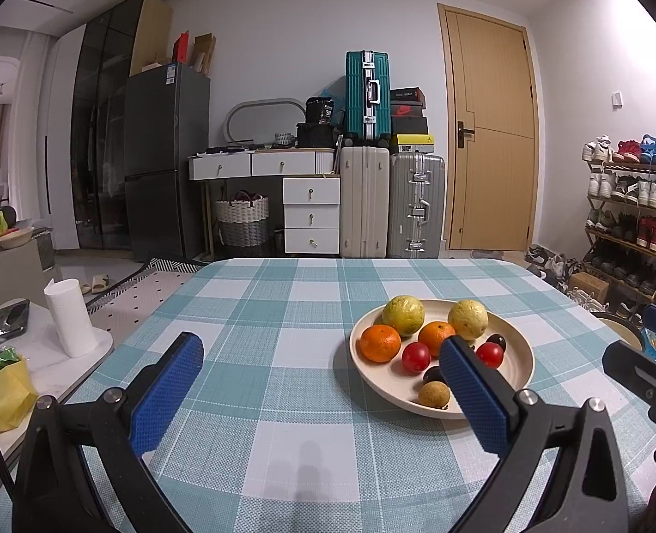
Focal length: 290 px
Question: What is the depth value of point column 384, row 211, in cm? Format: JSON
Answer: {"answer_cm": 186}

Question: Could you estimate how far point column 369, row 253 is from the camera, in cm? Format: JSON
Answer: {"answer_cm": 196}

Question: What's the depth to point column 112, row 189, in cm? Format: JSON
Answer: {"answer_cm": 199}

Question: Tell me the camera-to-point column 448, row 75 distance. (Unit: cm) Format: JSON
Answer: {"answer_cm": 191}

